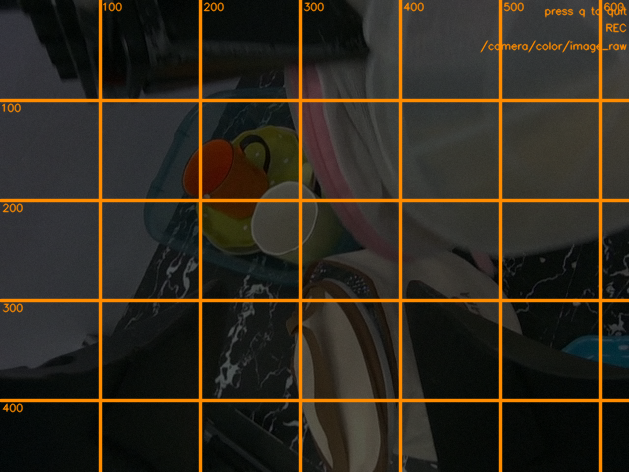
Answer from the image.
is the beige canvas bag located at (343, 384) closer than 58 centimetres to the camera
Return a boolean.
True
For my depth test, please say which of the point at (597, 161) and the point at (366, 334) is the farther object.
The point at (366, 334)
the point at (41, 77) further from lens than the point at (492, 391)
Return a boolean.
True
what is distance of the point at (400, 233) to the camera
Approximately 16.3 centimetres
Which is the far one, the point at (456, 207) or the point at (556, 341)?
The point at (556, 341)
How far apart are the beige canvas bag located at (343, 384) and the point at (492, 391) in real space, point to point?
Approximately 24.6 centimetres
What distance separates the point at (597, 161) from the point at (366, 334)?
Approximately 17.3 centimetres
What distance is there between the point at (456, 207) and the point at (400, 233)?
Approximately 2.6 centimetres
